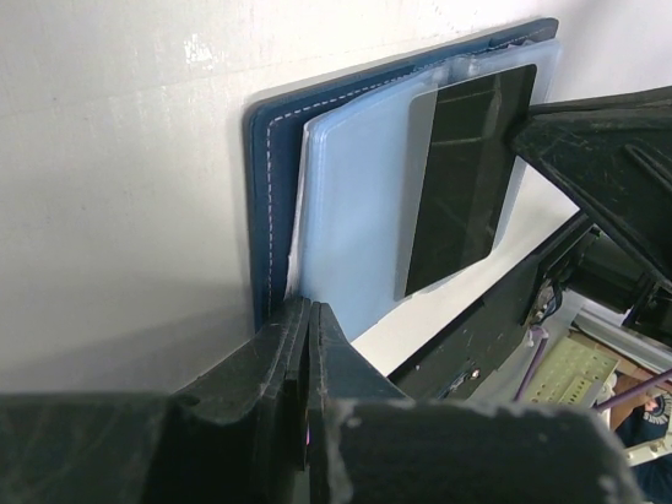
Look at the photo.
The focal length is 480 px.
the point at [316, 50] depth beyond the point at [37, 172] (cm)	3.4
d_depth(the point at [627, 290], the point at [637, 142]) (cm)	27.6
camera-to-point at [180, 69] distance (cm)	8.9
